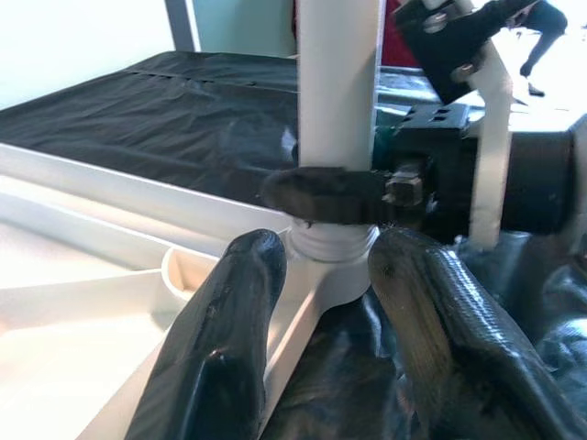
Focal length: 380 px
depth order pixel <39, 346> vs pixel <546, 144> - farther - pixel <39, 346>
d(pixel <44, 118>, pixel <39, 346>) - 39.8 centimetres
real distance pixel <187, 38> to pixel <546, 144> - 85.3 centimetres
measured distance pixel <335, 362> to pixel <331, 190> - 8.4 centimetres
